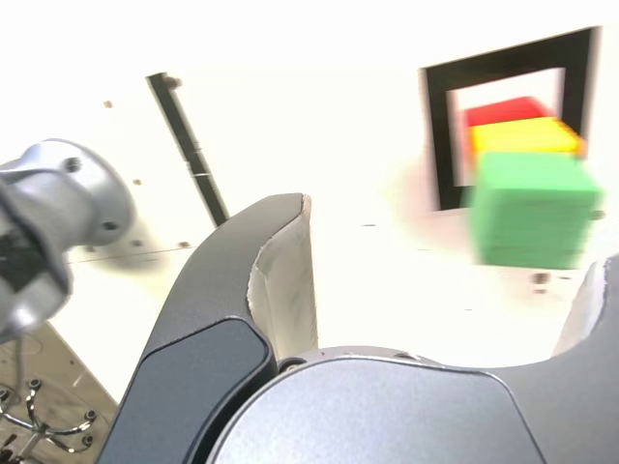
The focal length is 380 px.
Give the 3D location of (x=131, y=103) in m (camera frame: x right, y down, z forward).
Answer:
(-0.135, -0.099, 0.288)

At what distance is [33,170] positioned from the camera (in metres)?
0.31

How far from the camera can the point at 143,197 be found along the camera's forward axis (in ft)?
1.10

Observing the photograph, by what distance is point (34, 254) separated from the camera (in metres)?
0.27

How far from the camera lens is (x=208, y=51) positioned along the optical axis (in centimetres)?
25.7

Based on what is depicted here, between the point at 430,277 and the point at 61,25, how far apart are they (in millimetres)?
344

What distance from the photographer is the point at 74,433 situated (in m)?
2.36

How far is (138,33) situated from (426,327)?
0.34m

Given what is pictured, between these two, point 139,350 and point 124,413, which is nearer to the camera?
point 124,413

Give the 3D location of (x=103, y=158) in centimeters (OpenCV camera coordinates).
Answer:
(-17.3, -6.4, 32.0)

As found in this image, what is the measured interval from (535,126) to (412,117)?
0.263 feet

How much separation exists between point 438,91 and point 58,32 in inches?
10.64

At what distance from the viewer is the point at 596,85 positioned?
22.7cm

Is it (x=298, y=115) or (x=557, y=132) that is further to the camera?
(x=298, y=115)

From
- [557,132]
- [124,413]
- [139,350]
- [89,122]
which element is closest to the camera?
[124,413]

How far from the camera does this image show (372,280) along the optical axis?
34.0cm

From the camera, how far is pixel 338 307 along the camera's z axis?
36.6cm

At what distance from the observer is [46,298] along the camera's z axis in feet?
0.92

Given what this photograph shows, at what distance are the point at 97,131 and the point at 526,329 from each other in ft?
1.34

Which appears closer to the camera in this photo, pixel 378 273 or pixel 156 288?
pixel 378 273

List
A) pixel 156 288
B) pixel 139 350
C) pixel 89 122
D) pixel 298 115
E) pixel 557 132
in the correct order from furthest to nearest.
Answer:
pixel 139 350 → pixel 156 288 → pixel 89 122 → pixel 298 115 → pixel 557 132

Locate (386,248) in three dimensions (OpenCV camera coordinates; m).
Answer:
(0.067, 0.014, 0.319)

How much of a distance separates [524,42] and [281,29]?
148mm
